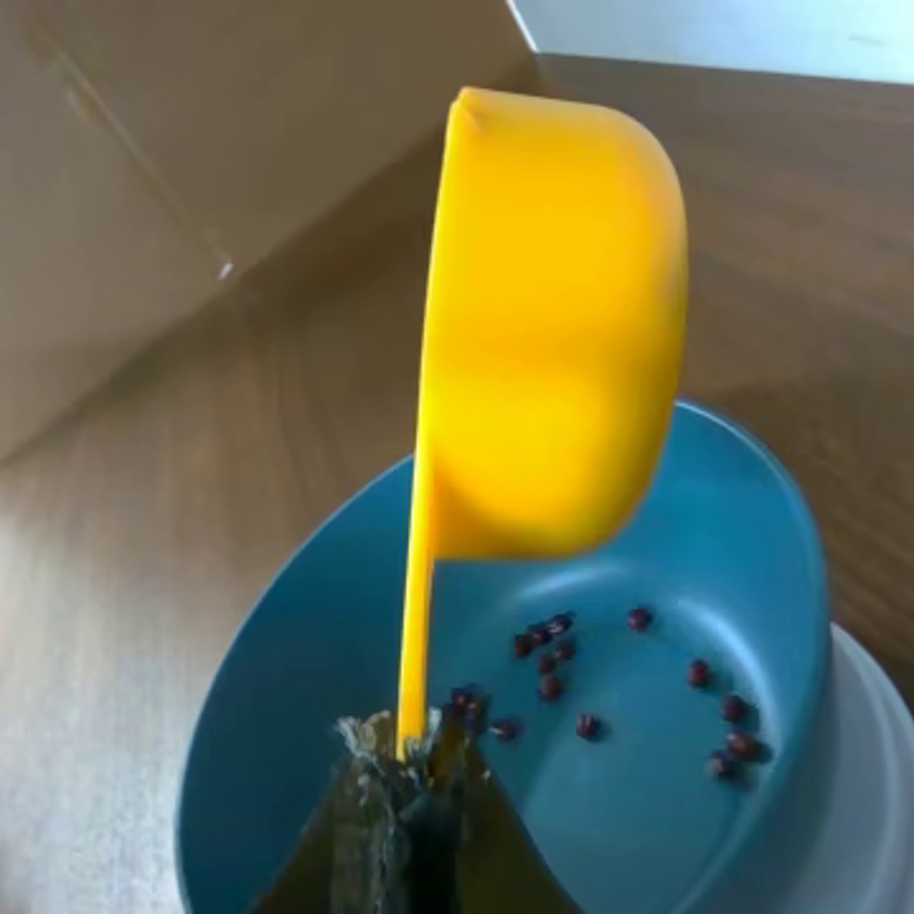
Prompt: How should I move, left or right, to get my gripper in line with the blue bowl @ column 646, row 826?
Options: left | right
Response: right

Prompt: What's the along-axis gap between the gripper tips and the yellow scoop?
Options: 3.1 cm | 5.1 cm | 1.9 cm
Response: 3.1 cm

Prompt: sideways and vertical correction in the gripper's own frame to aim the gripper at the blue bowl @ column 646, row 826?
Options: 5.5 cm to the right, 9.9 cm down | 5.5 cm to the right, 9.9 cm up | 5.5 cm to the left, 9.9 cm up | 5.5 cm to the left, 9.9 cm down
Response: 5.5 cm to the right, 9.9 cm down

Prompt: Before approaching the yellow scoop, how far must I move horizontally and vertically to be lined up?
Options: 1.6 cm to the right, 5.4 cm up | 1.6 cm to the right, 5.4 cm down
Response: 1.6 cm to the right, 5.4 cm up

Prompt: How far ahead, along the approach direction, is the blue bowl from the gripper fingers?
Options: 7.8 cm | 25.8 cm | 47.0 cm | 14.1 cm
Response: 7.8 cm

